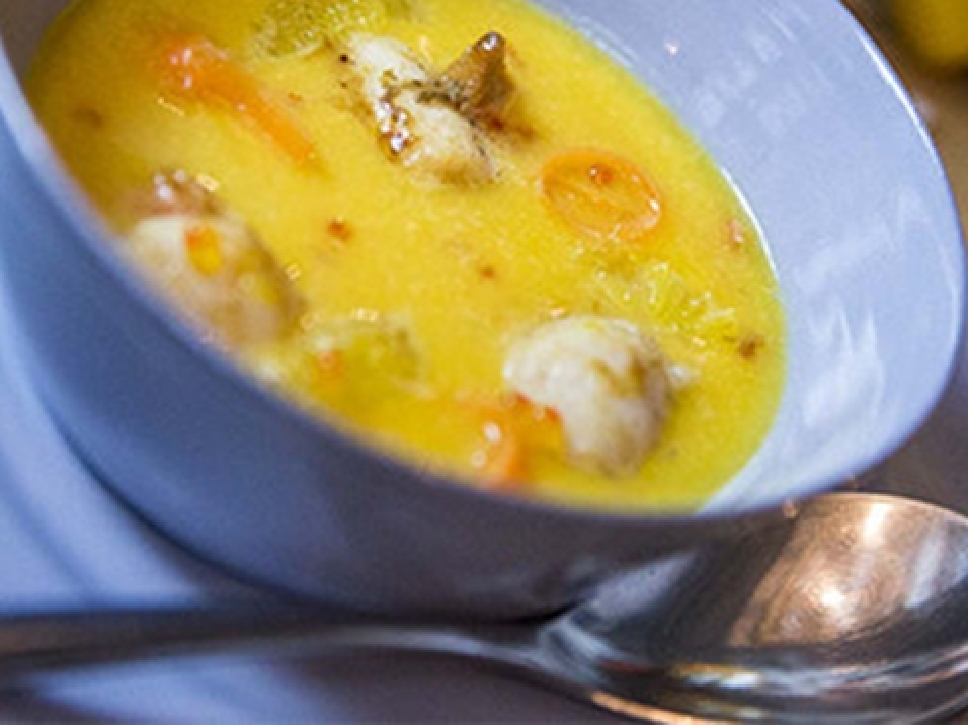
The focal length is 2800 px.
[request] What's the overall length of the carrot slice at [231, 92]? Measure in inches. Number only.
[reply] 1.0
